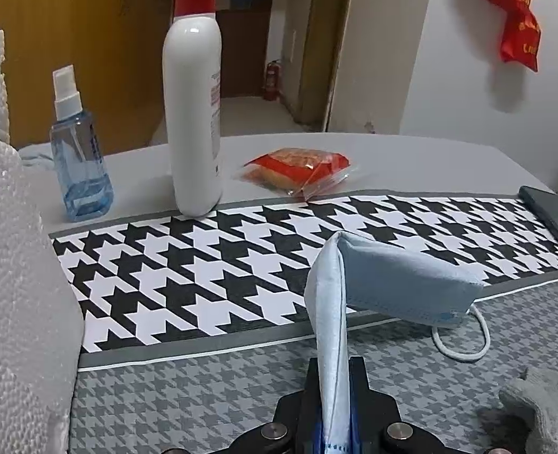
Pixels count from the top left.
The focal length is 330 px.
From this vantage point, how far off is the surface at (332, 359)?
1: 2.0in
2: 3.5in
2

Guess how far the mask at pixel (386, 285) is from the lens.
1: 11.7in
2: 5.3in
2

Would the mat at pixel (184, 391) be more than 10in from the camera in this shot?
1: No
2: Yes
1

